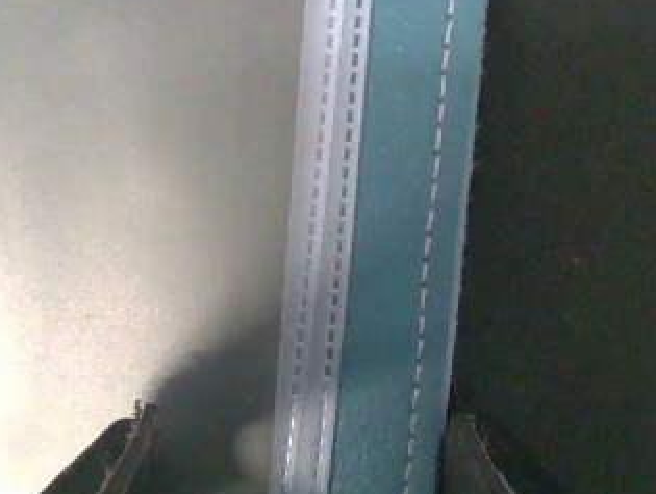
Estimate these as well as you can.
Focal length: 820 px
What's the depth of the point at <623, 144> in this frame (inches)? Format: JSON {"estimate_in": 3.7}
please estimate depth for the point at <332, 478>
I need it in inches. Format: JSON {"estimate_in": 3.6}
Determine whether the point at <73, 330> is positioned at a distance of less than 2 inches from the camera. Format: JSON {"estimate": false}
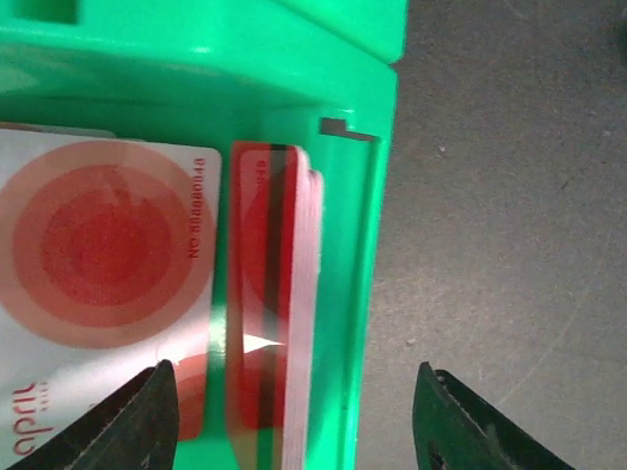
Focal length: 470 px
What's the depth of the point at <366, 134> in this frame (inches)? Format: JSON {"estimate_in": 3.6}
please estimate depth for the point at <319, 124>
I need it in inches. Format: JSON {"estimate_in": 3.4}
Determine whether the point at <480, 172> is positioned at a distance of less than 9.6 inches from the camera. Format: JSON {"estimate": true}
